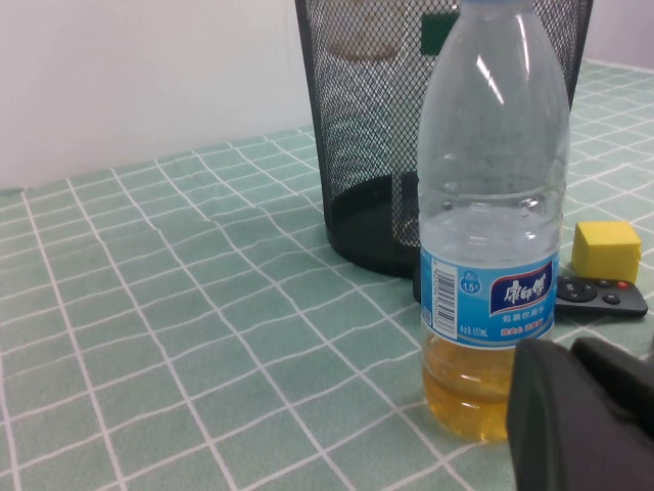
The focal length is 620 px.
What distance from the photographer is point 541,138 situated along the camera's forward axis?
9.88 inches

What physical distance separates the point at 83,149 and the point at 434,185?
54.1cm

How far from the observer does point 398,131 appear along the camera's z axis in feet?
1.38

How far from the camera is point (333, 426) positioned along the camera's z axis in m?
0.34

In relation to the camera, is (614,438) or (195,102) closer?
(614,438)

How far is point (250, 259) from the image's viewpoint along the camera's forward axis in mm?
505

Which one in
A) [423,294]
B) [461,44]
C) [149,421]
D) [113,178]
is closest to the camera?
[461,44]

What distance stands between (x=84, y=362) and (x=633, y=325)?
0.35 meters

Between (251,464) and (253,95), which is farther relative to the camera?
(253,95)

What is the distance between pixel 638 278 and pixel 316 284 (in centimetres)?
22.7

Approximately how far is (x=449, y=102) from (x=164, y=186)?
0.47 m

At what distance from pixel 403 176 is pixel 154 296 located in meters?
0.21

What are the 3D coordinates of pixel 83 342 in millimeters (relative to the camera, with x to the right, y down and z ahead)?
(-164, 60, 425)

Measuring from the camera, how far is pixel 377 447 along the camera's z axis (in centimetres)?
32.1

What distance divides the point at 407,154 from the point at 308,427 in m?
0.20

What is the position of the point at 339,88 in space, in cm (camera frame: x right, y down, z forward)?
(1.2, -11.6, 43.1)

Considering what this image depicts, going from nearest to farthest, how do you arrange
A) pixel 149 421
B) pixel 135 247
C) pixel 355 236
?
1. pixel 149 421
2. pixel 355 236
3. pixel 135 247

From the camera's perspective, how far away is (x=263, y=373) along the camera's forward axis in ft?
1.24

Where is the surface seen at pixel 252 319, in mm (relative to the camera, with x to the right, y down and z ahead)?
(-49, 46, 431)

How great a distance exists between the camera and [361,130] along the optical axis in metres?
0.44

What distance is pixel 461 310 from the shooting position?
28.2 centimetres

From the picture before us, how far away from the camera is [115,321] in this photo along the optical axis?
17.44 inches

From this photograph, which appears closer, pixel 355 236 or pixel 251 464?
pixel 251 464
